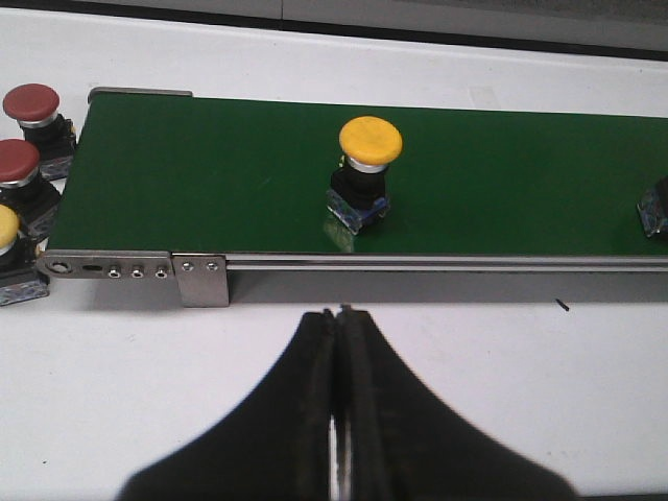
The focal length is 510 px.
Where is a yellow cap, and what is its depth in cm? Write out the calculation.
Pixel: (370, 140)
Edges: (339, 140), (402, 140)
Apparent span = 402 - 339 = 63 px
Physical span ≈ 3.8 cm
Distance from the camera = focal length × physical span / apparent span = 510 × 3.8 / 63 = 30.8 cm
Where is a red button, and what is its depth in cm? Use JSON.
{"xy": [31, 101], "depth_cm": 38.2}
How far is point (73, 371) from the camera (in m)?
0.345
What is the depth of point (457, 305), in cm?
41.0
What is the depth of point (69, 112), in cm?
48.2
